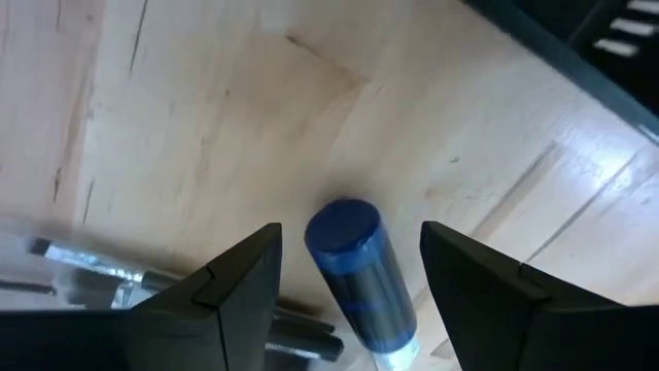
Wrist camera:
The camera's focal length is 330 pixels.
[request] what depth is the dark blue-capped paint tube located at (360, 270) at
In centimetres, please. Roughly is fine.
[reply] 13
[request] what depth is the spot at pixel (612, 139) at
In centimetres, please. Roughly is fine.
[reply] 15
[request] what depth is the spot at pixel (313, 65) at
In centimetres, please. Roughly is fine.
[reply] 12
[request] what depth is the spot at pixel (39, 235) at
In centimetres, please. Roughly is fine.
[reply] 15
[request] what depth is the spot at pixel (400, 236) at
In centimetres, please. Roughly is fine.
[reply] 17
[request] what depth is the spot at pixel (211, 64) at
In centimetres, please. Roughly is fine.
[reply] 12
